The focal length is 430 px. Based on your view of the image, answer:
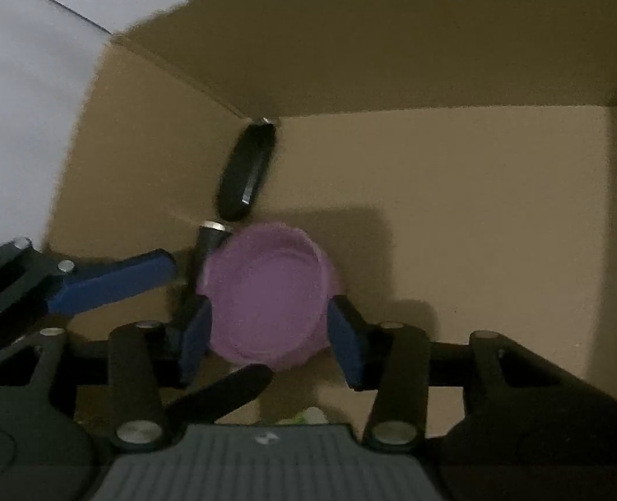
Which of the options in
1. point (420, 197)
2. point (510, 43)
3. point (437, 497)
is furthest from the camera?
point (420, 197)

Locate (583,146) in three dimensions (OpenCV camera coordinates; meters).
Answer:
(0.136, -0.048, 0.175)

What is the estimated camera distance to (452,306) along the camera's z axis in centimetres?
20.3

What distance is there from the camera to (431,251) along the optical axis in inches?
8.44

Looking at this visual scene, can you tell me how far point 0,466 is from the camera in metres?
0.04

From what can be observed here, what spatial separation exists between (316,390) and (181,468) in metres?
0.19

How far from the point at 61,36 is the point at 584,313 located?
122.6 cm

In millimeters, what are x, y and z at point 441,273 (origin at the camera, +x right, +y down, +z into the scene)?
(67, 12, 209)

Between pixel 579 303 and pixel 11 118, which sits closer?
pixel 579 303

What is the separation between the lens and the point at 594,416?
6.0 centimetres

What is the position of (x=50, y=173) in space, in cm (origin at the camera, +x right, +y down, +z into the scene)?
(-69.0, -20.4, 99.5)

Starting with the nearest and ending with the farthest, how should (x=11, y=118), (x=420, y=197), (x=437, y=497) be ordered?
(x=437, y=497), (x=420, y=197), (x=11, y=118)

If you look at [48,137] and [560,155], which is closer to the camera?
[560,155]

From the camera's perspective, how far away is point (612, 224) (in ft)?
0.54

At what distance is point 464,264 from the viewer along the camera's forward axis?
0.20 meters

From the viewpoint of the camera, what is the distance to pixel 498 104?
0.662 ft

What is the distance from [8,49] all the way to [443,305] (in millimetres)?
1124

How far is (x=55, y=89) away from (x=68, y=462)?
3.882 ft

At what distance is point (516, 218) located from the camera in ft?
0.63

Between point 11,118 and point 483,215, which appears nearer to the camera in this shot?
point 483,215

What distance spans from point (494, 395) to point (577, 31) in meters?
0.15

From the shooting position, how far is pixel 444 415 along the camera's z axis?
6.79 inches

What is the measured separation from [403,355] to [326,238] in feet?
0.54
